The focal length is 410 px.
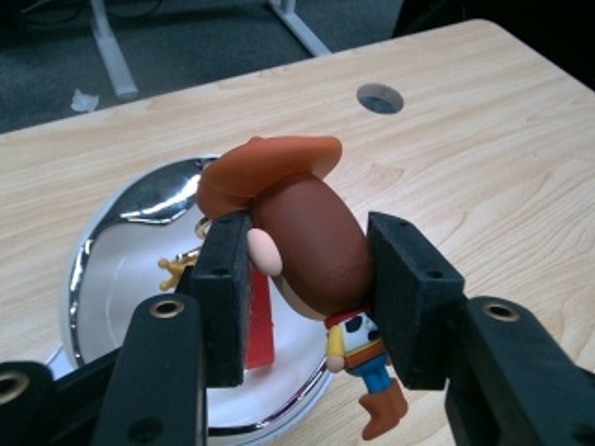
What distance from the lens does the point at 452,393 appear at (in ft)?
0.24

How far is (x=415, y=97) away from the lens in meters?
0.43

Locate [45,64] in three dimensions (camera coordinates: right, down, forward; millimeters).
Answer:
(-869, -548, 1326)

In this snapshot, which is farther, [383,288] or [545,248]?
[545,248]

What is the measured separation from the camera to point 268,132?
0.37 m

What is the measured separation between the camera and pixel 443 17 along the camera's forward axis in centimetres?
127.4

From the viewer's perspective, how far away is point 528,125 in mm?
432

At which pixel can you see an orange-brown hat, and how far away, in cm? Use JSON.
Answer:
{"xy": [270, 166], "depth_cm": 10.1}

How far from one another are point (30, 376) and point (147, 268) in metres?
0.11

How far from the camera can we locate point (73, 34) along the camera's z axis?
1.44 metres

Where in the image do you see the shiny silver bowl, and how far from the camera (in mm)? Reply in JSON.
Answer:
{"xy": [108, 268], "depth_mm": 157}

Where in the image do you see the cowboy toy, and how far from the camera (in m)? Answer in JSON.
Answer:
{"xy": [311, 248], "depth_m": 0.094}

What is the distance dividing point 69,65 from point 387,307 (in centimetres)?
159.3

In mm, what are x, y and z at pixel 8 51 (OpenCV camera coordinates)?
(-1014, -604, 1338)

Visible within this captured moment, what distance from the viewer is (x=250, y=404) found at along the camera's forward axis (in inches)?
7.29

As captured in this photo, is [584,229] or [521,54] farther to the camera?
[521,54]

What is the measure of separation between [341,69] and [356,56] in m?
0.03

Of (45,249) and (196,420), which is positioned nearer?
(196,420)

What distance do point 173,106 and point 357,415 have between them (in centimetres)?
29.8

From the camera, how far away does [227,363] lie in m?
0.08
